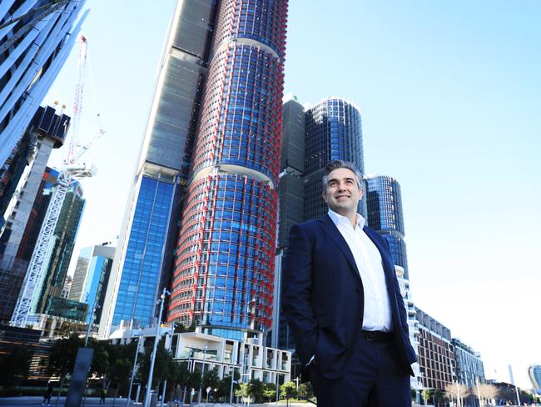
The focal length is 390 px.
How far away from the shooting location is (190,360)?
7631 centimetres

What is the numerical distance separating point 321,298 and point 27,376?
8055 cm

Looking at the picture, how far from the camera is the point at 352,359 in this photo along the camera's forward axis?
3.62 meters

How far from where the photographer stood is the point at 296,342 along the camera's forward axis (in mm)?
3582

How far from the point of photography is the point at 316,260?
4.22 metres

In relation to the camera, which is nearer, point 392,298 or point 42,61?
point 392,298

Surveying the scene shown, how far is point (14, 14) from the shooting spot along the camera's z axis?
918 inches

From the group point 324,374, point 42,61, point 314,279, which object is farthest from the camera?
point 42,61

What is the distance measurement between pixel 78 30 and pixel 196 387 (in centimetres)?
4680

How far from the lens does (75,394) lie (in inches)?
792

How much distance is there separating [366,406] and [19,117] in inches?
1346

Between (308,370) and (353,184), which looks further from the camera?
(353,184)

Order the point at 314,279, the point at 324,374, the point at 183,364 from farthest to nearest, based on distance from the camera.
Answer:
the point at 183,364 → the point at 314,279 → the point at 324,374

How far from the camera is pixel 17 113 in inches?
1176

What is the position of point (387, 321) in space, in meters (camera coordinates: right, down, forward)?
(1.18, 1.19, 3.96)

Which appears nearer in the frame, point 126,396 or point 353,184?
point 353,184

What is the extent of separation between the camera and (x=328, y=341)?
3611 millimetres

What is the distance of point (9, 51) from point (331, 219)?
28.6 metres

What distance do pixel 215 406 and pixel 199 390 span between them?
17271 millimetres

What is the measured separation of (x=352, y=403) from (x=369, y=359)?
0.41 m

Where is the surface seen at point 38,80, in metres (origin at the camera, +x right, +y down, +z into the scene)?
(-19.78, -10.48, 33.47)

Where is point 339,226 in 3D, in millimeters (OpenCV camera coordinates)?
(809, 270, 4621)

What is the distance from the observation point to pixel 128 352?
4784 centimetres
